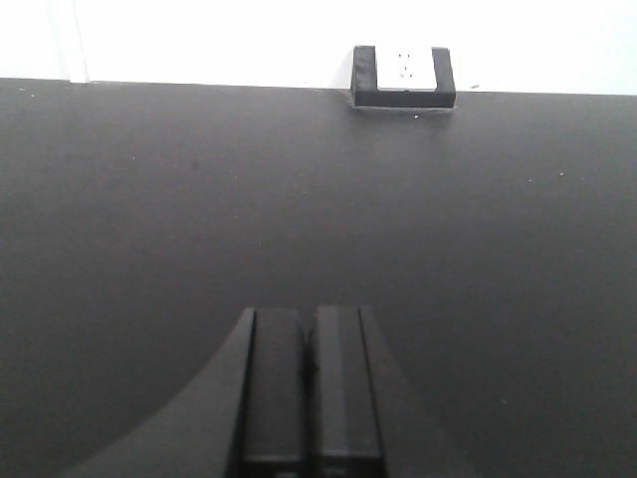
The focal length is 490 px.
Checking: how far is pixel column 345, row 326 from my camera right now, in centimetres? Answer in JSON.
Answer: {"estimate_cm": 10.6}
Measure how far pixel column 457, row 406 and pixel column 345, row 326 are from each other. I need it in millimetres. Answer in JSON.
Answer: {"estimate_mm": 207}
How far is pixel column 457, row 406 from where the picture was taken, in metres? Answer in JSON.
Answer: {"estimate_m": 0.279}
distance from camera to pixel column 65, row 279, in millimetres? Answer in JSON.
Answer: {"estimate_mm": 367}
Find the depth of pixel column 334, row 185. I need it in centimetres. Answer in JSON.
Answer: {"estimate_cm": 51.1}
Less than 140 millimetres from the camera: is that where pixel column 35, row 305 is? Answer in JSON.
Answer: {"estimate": false}
